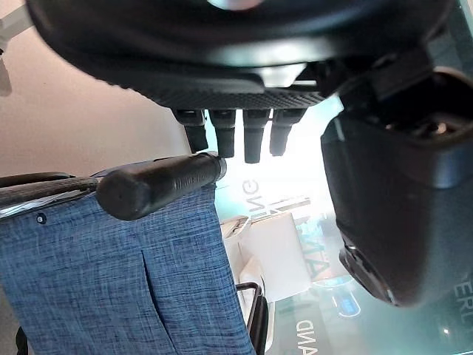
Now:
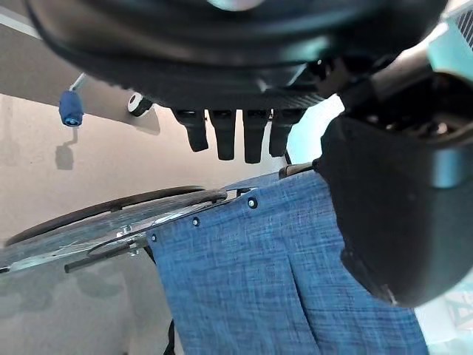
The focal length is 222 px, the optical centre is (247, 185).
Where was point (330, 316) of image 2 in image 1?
[175, 299]
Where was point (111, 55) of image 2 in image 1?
on the gripper
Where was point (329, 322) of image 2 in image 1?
[175, 304]
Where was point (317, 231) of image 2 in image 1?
[167, 227]
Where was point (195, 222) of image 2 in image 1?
[40, 219]
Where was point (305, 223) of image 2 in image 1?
[158, 220]
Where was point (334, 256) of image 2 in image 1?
[179, 248]
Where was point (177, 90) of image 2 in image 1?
on the gripper
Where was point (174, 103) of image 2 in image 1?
on the gripper
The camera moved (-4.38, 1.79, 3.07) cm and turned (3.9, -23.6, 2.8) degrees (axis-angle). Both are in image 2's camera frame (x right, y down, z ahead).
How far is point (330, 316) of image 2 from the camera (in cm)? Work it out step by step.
Same point in image 1: (175, 299)
Lens distortion: small
With the camera's turn undone = (175, 299) rotated by (-3.9, 23.6, -2.8) degrees = (274, 315)
Disparity in x = 274 - 330 = -56 px
Pixels from centre = 274 - 247 = 27 px
Depth = (focal length × move right - pixels from centre × move ahead) / disparity = (222 × (-4.38) - 27 × 3.07) / (-56) = (-972.36 - 82.89) / (-56) = -1055.25 / (-56) = 18.8 cm
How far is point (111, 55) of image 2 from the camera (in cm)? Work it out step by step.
Same point in image 1: it moves with the camera, so can't triangulate
Depth by eye ≈ 5.2 cm
